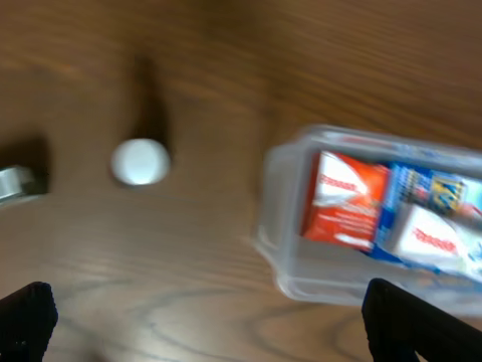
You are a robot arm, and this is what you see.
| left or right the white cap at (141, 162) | left |
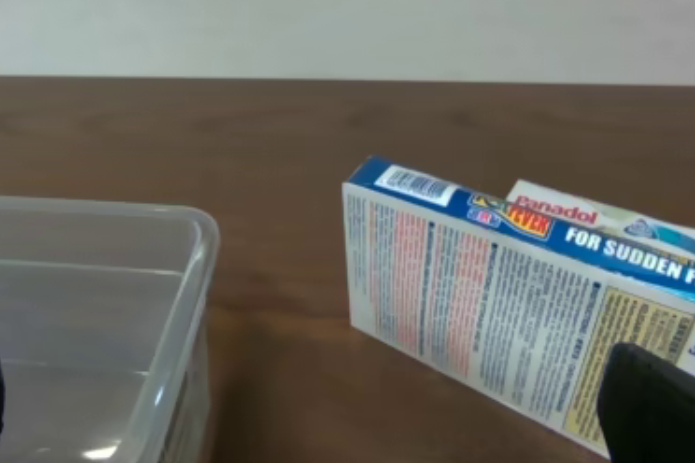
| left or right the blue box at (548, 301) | right |
